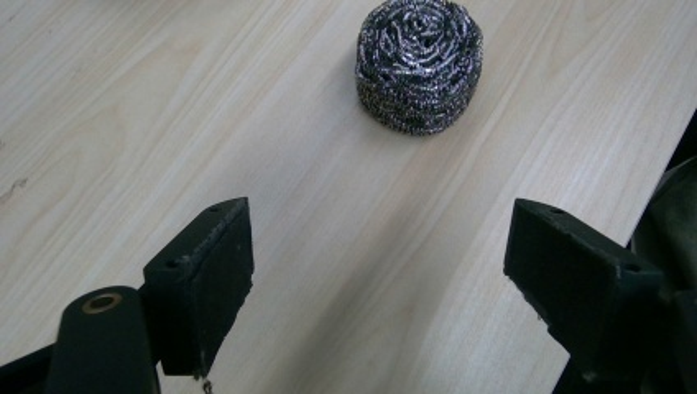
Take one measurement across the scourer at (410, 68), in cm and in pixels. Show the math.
Real size ≈ 5.3 cm
Endpoints: (355, 68), (480, 68)
Size in the image = 480 - 355 = 125 px
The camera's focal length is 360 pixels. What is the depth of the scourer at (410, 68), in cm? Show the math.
Depth = focal length · real size / size in the image = 360 · 5.3 / 125 = 15.3 cm
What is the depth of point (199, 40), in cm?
20.0
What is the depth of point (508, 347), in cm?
15.5
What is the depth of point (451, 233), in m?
0.17
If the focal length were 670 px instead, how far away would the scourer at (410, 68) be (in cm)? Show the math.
Depth = focal length · real size / size in the image = 670 · 5.3 / 125 = 28.4 cm
